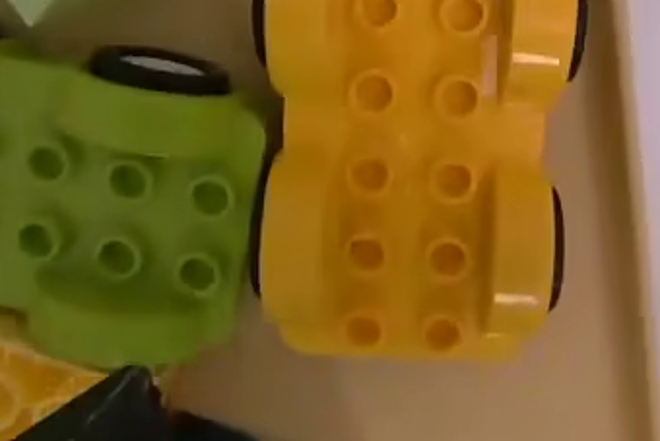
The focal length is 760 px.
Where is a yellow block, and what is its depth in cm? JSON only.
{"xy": [422, 0], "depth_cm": 14.3}
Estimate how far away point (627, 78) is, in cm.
16.9
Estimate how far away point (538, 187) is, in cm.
14.7
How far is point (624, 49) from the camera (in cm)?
16.8
